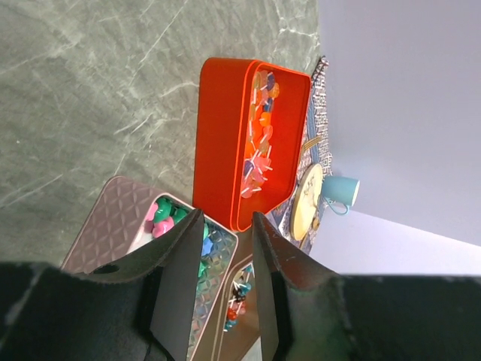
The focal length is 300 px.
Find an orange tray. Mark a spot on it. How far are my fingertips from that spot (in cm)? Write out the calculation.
Where the fingertips would meet: pixel (227, 217), depth ≈ 14.9 cm
Orange tray: pixel (226, 78), depth ≈ 28.0 cm
Forward = object depth - fingertip depth = 28.0 - 14.9 = 13.1 cm
Right of the fingertips ≈ -0.6 cm
Down from the fingertips ≈ -11.6 cm
Distance = √(forward² + right² + down²) = √(13.1² + (-0.6)² + (-11.6)²) = 17.5 cm
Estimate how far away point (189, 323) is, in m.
0.126
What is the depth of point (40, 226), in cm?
19.3
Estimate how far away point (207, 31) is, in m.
0.288
